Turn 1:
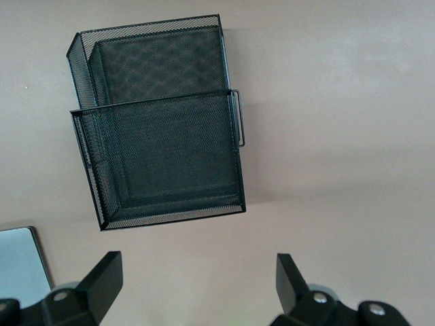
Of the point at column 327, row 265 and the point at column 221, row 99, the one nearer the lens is the point at column 221, row 99.
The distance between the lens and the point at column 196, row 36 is 0.52 meters.
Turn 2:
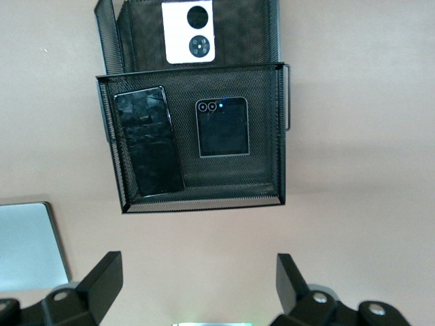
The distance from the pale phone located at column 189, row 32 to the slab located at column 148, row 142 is 0.18 meters.
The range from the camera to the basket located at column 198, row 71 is 0.36 meters.
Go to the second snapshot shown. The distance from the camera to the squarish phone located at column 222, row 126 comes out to 0.37 meters.
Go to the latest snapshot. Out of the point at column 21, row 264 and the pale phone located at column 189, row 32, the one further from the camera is the point at column 21, row 264.
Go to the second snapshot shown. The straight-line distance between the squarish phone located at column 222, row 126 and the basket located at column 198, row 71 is 0.08 meters.
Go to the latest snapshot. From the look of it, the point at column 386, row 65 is 0.47 meters from the camera.
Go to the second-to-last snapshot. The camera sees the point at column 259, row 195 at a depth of 0.59 meters.
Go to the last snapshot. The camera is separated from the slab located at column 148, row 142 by 0.38 meters.
